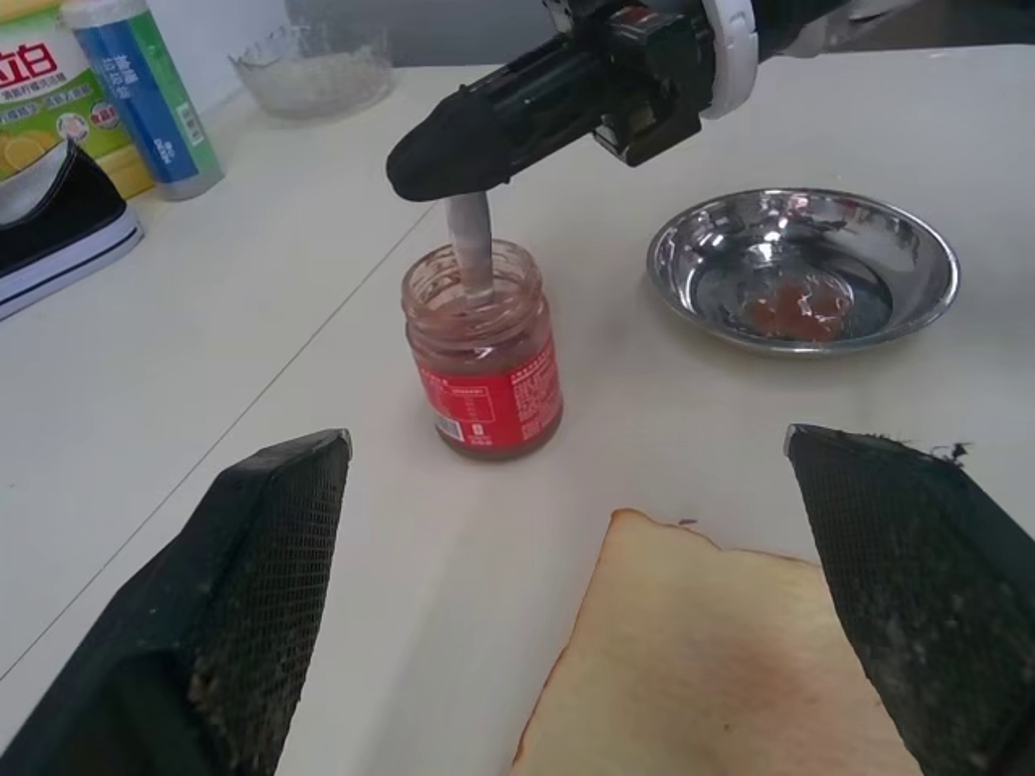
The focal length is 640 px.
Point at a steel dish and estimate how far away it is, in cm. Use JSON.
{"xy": [667, 257], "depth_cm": 33.0}
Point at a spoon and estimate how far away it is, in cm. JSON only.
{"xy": [473, 248], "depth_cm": 22.6}
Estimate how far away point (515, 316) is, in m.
0.230
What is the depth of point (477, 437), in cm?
26.0
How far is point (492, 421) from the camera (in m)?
0.253
